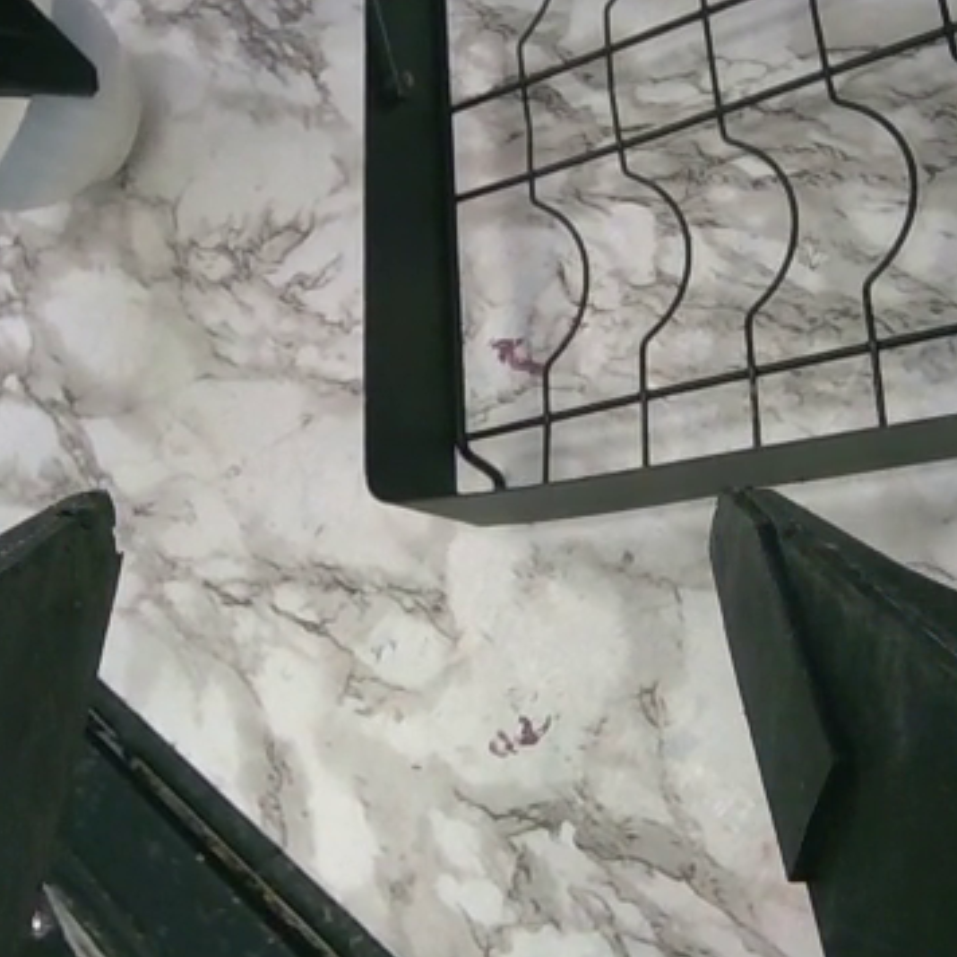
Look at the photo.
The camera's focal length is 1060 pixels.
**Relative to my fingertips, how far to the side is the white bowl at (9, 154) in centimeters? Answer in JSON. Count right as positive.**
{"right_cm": -19.9}

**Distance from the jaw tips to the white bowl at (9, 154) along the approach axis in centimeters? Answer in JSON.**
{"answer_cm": 30.4}

